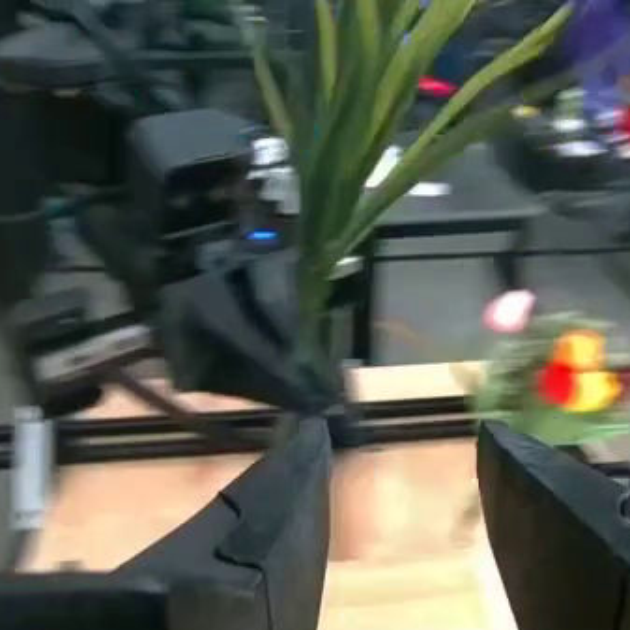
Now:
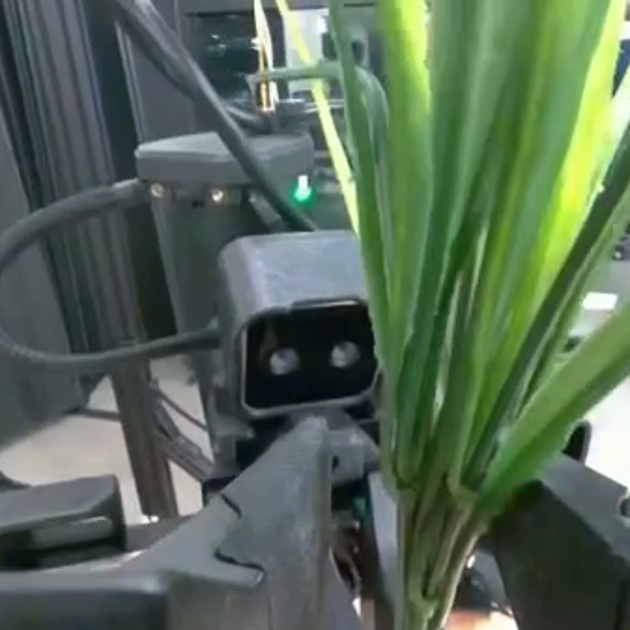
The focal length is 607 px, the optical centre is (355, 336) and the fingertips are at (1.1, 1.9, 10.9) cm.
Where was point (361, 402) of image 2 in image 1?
[231, 223]
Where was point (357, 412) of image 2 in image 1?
[229, 229]
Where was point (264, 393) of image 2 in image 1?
[173, 223]
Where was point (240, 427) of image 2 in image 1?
[157, 248]
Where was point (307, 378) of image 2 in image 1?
[196, 211]
